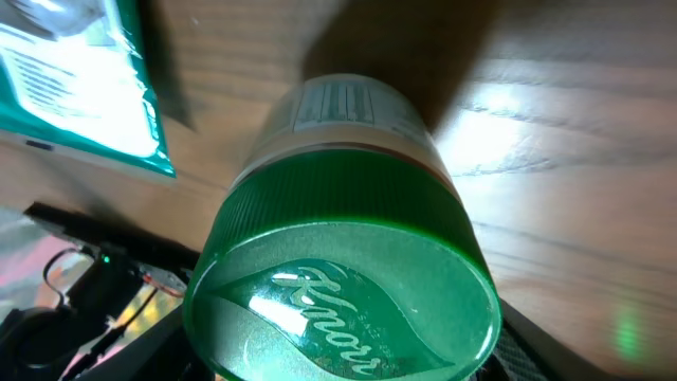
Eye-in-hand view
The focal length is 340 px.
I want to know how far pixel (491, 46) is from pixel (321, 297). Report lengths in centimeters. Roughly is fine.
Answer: 9cm
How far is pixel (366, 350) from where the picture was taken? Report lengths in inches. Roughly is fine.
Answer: 3in
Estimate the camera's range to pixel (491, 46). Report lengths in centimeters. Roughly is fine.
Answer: 11cm
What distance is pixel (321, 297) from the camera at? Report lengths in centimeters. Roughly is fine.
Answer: 7cm
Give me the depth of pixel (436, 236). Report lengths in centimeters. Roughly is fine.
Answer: 6cm
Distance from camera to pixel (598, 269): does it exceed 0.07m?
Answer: yep
